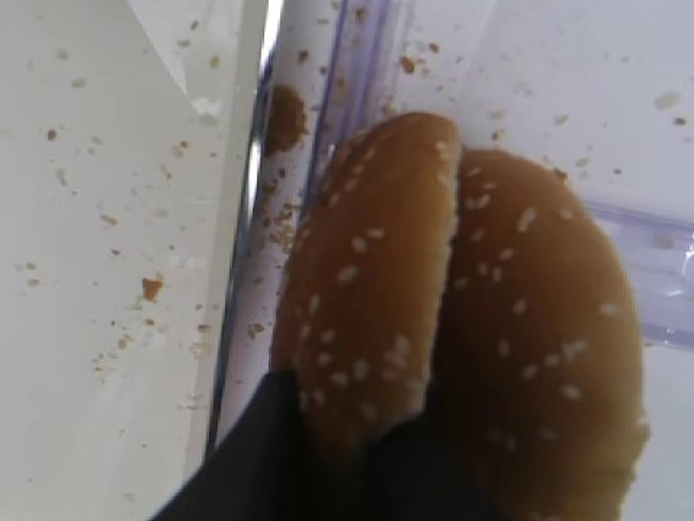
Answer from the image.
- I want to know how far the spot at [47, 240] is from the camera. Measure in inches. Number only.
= 7.4
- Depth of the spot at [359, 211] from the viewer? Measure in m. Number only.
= 0.098
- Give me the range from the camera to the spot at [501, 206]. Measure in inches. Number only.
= 4.8
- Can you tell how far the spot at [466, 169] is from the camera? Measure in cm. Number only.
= 13.2
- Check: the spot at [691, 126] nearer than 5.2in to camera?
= no
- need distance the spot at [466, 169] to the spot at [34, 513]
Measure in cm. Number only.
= 19.2
